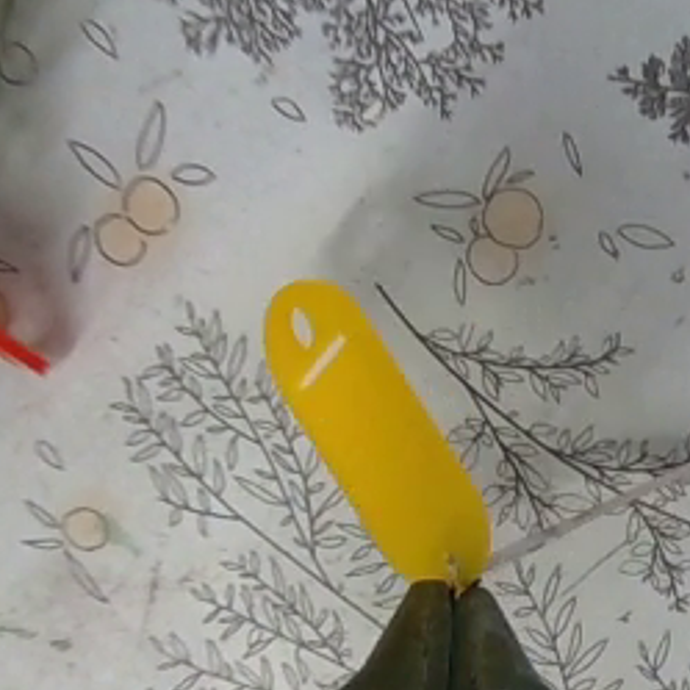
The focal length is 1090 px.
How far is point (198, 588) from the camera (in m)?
0.196
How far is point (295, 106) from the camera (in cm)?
17.6
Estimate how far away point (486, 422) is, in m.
0.186
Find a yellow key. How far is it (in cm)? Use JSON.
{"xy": [408, 489], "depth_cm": 15.1}
